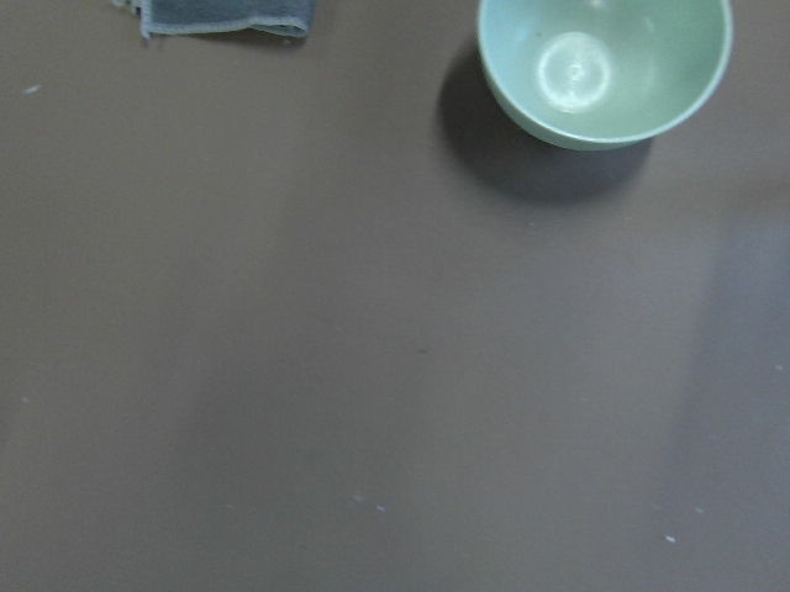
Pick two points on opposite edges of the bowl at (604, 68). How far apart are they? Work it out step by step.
True size ~ 12.8 cm
Edges: (484, 75), (723, 75)
Apparent size = 723 - 484 = 239 px
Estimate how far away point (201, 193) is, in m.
0.353
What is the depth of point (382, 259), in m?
0.348
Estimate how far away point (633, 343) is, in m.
0.342
